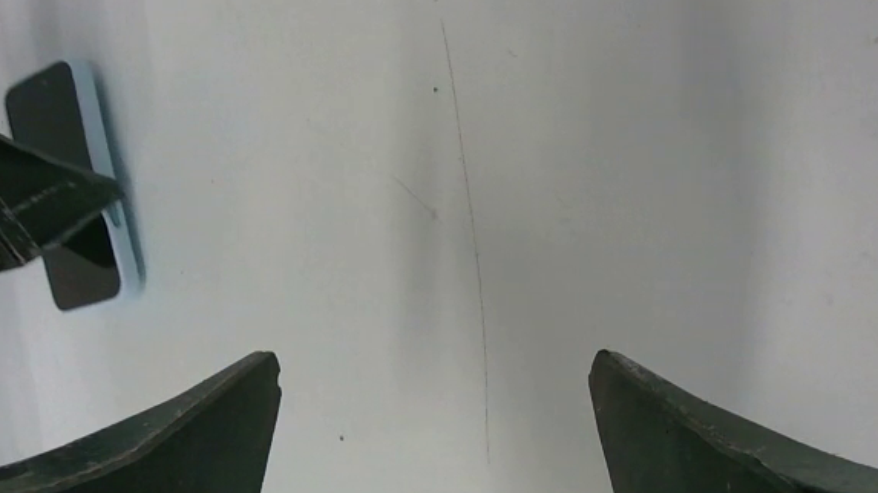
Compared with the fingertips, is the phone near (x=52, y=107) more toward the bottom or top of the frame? top
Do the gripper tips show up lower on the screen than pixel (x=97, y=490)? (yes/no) no
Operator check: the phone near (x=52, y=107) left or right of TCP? left
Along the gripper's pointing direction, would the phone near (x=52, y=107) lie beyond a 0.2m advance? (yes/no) yes
